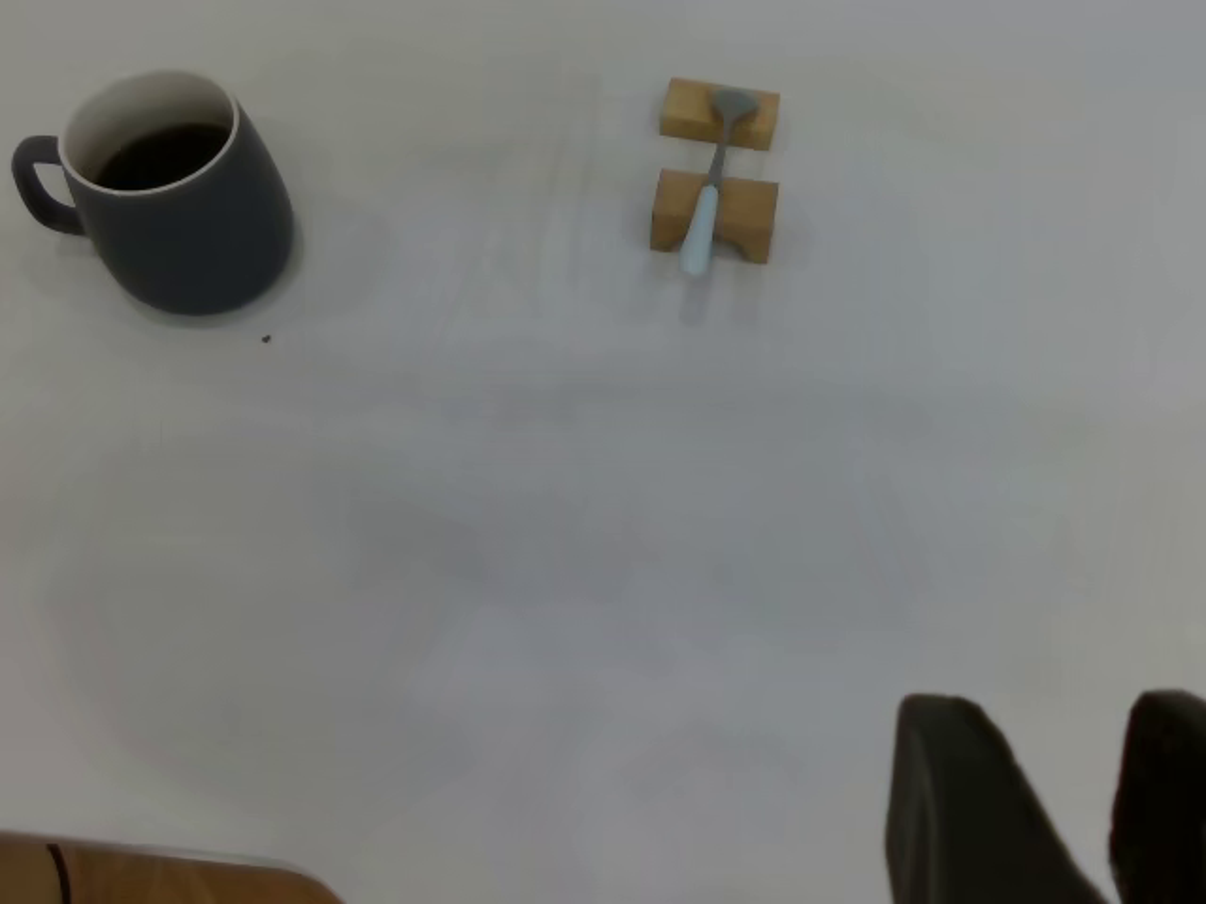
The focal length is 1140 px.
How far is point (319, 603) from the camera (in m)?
0.494
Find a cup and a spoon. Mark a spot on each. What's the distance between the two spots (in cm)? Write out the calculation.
Cup: pixel (189, 217), depth ≈ 51.3 cm
Spoon: pixel (707, 209), depth ≈ 56.4 cm
Offset in the image plane ≈ 23.6 cm
Depth offset = 56.4 − 51.3 = 5.1 cm
Distance = √(offset in the image plane² + depth offset²) = √(23.6² + 5.1²) = 24.1 cm
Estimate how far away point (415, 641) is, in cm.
48.6
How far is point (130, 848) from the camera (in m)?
0.446
